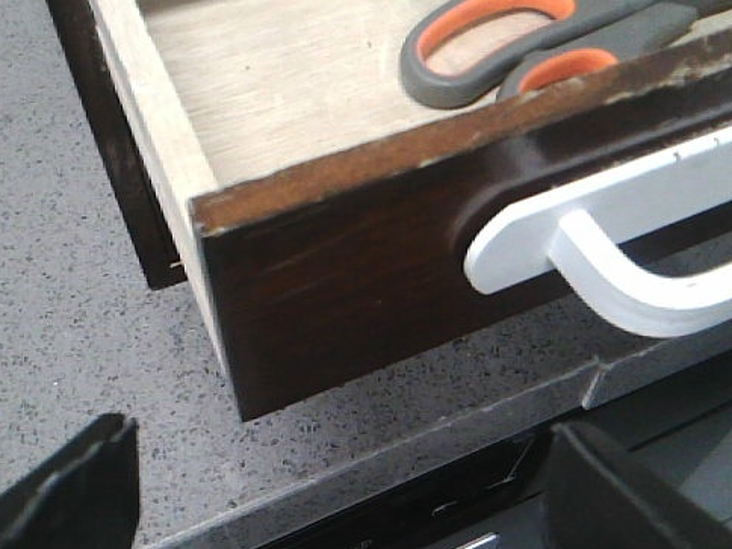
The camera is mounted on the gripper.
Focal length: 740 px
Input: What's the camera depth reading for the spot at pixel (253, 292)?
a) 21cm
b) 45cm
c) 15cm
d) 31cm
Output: c
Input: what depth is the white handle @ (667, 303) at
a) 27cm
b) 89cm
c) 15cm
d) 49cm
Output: c
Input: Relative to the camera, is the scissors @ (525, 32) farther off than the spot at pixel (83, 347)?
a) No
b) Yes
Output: a
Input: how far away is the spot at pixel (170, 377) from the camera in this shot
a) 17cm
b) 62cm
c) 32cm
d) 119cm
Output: c
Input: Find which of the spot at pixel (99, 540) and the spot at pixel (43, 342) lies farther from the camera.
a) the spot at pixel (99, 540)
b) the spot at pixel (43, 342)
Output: b
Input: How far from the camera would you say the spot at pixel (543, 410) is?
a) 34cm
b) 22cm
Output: a
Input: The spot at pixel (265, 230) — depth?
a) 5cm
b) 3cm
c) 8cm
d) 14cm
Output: d
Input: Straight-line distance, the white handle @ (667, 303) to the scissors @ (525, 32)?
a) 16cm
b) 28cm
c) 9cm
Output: a
